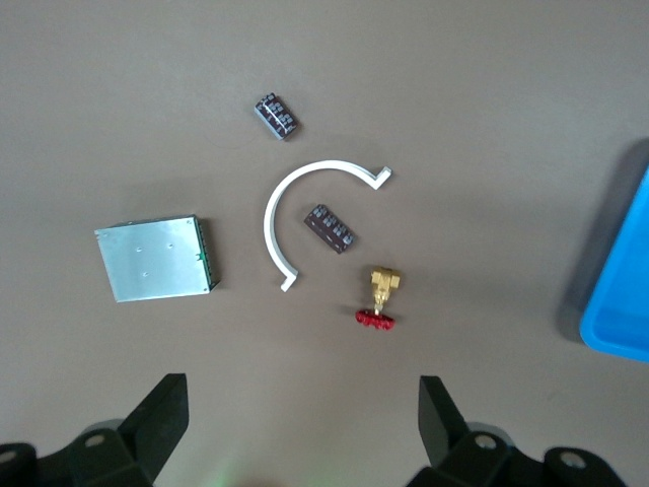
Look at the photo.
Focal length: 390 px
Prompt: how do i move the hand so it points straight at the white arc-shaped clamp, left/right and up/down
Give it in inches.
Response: Right: 1.9in, then up: 4.8in.

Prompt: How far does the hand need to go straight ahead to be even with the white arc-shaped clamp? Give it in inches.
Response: 12.0in.

